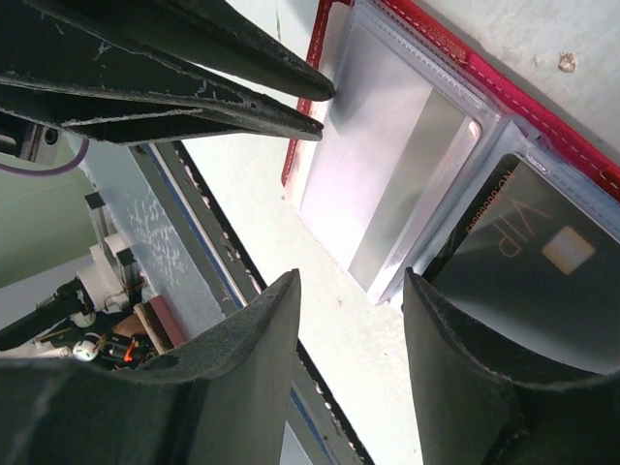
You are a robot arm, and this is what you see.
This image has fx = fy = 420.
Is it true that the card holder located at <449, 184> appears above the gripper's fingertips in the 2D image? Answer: yes
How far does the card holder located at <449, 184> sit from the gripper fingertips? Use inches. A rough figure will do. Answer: 2
